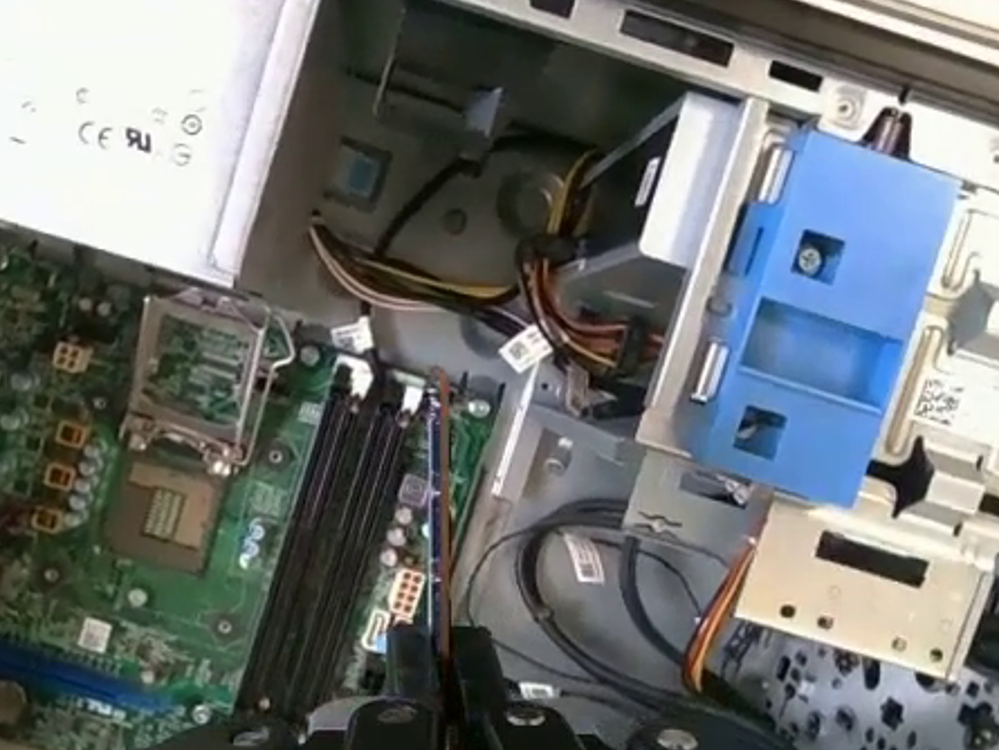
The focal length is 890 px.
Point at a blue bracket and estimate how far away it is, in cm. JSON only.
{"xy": [833, 261], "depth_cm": 21.0}
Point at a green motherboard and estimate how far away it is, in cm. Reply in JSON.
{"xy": [99, 441], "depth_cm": 36.4}
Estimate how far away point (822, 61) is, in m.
0.205
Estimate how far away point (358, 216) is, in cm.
36.7
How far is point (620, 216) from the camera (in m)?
0.246
